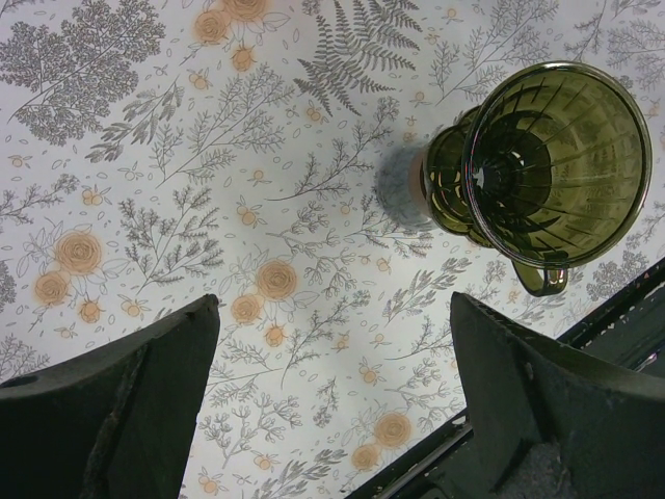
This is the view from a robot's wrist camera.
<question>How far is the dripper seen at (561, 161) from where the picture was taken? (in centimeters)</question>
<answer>25.6 centimetres or so.</answer>
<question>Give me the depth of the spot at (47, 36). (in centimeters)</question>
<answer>Maybe 35.2 centimetres.</answer>
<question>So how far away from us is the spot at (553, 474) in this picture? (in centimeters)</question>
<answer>Depth: 7.9 centimetres.</answer>
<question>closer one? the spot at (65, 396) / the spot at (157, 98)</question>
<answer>the spot at (65, 396)</answer>
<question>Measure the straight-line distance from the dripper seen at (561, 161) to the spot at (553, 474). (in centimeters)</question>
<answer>It comes to 22.7 centimetres.</answer>
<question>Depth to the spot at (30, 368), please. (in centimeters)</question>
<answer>Around 37.2 centimetres.</answer>
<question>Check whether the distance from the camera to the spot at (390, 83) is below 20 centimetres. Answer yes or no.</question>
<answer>No</answer>
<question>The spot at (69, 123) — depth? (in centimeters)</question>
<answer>I'd say 36.0 centimetres.</answer>
